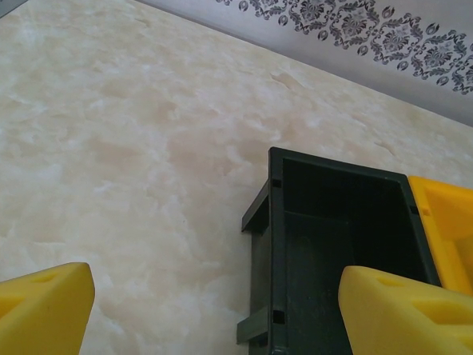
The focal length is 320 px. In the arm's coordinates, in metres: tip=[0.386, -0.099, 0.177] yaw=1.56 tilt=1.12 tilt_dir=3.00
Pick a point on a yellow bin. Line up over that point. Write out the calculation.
Yellow bin: pixel (446, 206)
Going straight down, the gripper lands at: (159, 349)
Offset right in the picture ≈ 0.216 m
Offset up in the picture ≈ 0.098 m
Picture right, in the arm's axes = (cos(yaw), sin(yaw)) = (cos(1.56), sin(1.56)) = (0.011, 1.000)
Picture up, in the arm's axes = (-sin(yaw), cos(yaw)) = (-1.000, 0.011)
Move = offset right * picture right + offset up * picture up = 0.216 * (0.011, 1.000) + 0.098 * (-1.000, 0.011) = (-0.096, 0.217) m
New position = tip + move = (0.386, -0.099) + (-0.096, 0.217) = (0.290, 0.118) m
Distance to move = sqrt((-0.096)^2 + 0.217^2) = 0.237 m
Lined up before moving (within 0.02 m)? 0.237 >= 0.02, so no
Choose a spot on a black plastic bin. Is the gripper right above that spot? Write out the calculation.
Black plastic bin: pixel (323, 215)
Going straight down, the gripper lands at: (159, 349)
Offset right in the picture ≈ 0.142 m
Offset up in the picture ≈ 0.114 m
Picture right, in the arm's axes = (cos(yaw), sin(yaw)) = (cos(1.56), sin(1.56)) = (0.011, 1.000)
Picture up, in the arm's axes = (-sin(yaw), cos(yaw)) = (-1.000, 0.011)
Move = offset right * picture right + offset up * picture up = 0.142 * (0.011, 1.000) + 0.114 * (-1.000, 0.011) = (-0.112, 0.143) m
New position = tip + move = (0.386, -0.099) + (-0.112, 0.143) = (0.274, 0.044) m
Distance to move = sqrt((-0.112)^2 + 0.143^2) = 0.182 m
Lined up (within 0.02 m)? 0.182 >= 0.02, so no
